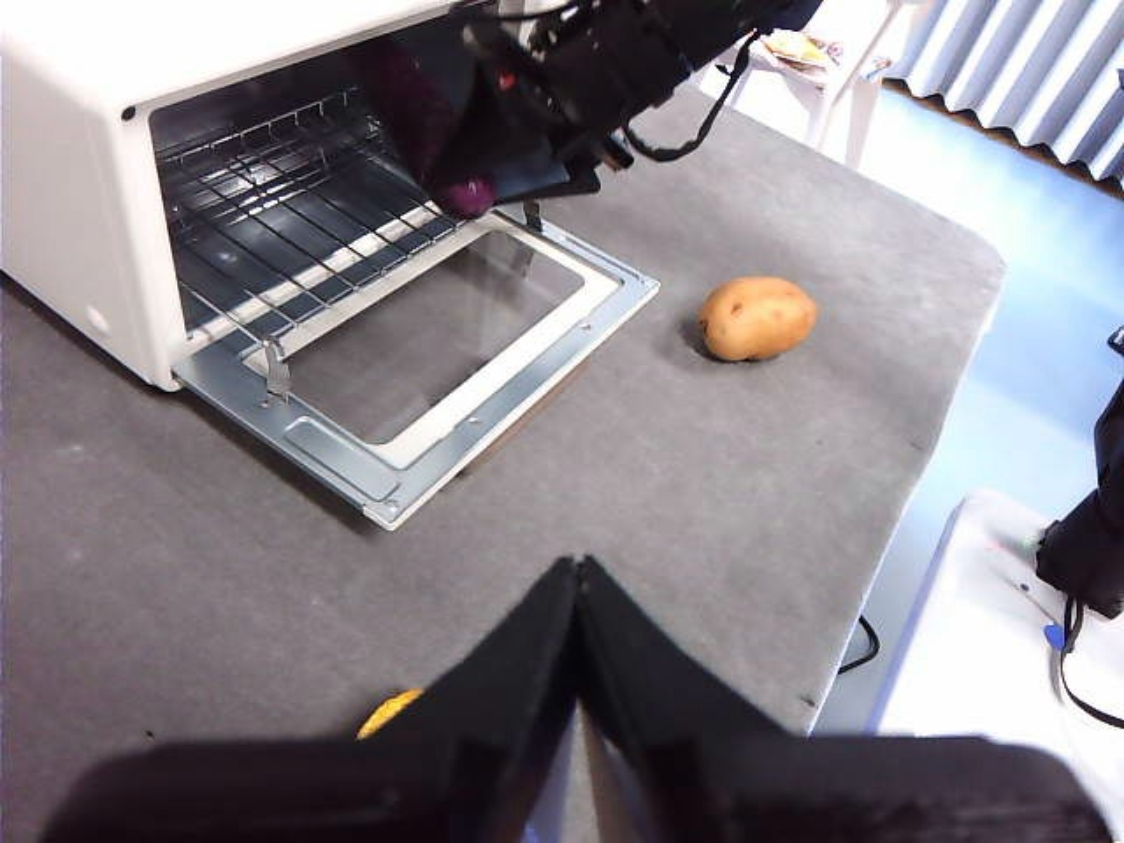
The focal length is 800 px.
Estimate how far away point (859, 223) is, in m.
0.802
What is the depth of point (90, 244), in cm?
39.5
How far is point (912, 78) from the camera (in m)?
3.035
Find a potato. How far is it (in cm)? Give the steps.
Location: (761, 318)
Opposite edges: (698, 322), (817, 314)
Apparent size = √((817 - 698)² + (322 - 314)²) = 119 px
Physical size ≈ 9.1 cm
Depth = focal length × physical size / apparent size = 800 × 9.1 / 119 = 61.2 cm
